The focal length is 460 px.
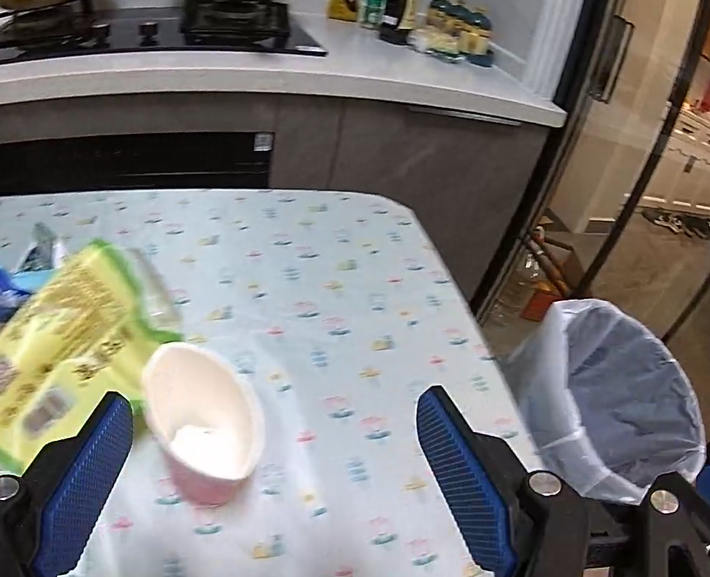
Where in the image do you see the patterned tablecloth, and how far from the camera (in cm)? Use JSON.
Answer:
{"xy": [308, 308], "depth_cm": 39.2}

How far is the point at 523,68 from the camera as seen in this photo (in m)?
0.966

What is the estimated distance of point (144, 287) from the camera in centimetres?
24.4

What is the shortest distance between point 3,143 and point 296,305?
2.046 feet

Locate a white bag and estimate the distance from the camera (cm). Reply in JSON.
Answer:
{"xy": [617, 396], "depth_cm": 52.5}

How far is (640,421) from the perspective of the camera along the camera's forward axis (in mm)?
490

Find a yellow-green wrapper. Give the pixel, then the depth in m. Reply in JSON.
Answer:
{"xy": [62, 352], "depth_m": 0.229}

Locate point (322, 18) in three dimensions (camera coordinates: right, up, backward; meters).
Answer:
(-0.060, 0.725, -1.078)

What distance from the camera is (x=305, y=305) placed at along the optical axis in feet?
1.289

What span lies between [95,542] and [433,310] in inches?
13.32

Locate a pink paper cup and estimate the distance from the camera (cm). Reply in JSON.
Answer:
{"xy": [204, 429], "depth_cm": 20.9}

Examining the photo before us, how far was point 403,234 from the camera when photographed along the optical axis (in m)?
0.504

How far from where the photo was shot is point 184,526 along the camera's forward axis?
23.6cm

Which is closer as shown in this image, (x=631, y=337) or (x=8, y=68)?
(x=631, y=337)

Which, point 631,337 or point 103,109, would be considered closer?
point 631,337

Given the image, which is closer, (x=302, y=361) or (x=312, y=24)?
(x=302, y=361)

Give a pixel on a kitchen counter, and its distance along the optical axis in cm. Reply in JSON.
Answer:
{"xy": [195, 85], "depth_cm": 63.4}

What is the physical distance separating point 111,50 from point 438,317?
2.253 ft

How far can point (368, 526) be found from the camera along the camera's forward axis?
0.868 ft

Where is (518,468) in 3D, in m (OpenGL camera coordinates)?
(0.035, -0.037, -0.086)

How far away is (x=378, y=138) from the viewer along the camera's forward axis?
82.8cm

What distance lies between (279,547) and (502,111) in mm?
871
